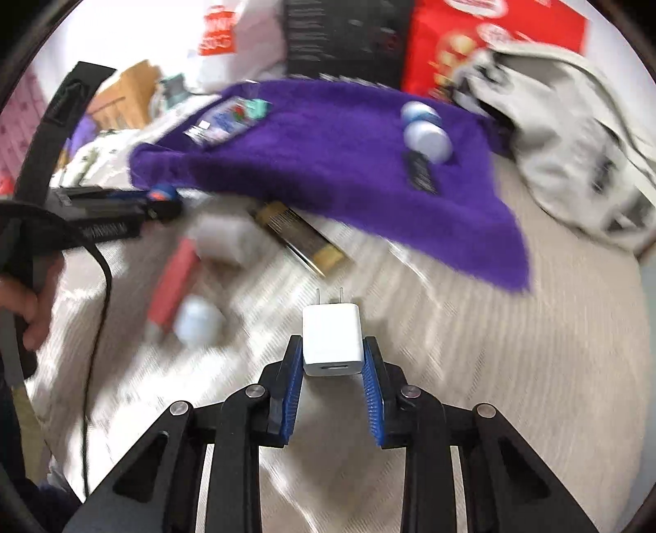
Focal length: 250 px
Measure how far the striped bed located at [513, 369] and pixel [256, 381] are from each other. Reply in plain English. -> Straight-line distance, the striped bed located at [513, 369] to pixel [256, 381]: 15 centimeters.
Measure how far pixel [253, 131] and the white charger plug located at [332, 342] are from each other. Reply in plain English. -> Straight-line distance, pixel [253, 131] to the white charger plug located at [332, 342]: 25 centimeters.
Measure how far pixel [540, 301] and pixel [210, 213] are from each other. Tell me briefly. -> Straight-line distance, pixel [540, 301] to pixel [210, 213]: 27 centimeters.
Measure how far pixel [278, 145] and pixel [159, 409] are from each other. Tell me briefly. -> Straight-line distance, pixel [278, 145] to pixel [159, 409]: 25 centimeters.
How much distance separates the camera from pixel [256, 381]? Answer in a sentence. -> The distance between the lens and pixel [256, 381] is 12 centimeters.
